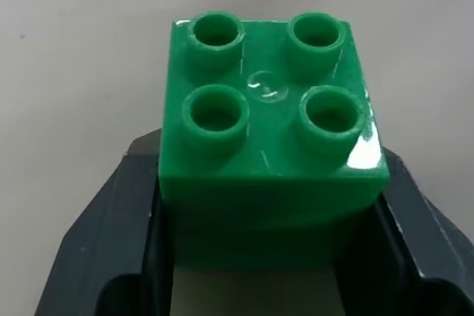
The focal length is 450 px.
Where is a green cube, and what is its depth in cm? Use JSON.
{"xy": [272, 164], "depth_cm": 6.4}
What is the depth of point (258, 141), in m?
0.066
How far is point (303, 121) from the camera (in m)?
0.064
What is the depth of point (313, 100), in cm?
6.7
